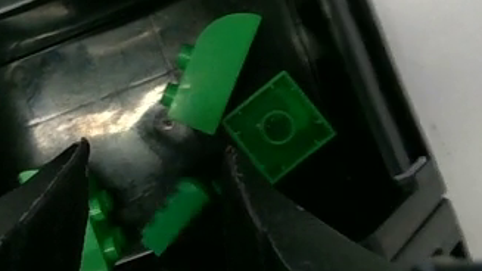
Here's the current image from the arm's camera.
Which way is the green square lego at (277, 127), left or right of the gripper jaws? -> Going by the photo, right.
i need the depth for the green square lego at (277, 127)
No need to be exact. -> The camera is 22 cm from the green square lego at (277, 127).
